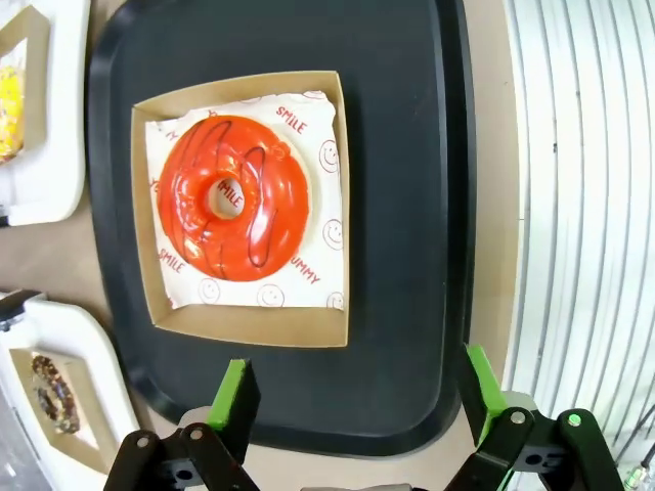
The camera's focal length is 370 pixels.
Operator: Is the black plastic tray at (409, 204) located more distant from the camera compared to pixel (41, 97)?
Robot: no
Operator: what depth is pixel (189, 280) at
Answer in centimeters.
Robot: That's 23.7 centimeters.
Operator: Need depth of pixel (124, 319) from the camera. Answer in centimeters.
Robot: The camera is 27.1 centimeters from pixel (124, 319).
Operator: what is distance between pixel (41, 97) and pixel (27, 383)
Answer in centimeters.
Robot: It comes to 32.4 centimeters.
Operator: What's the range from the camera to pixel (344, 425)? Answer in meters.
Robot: 0.248 meters, roughly.
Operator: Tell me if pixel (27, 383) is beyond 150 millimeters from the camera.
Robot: yes
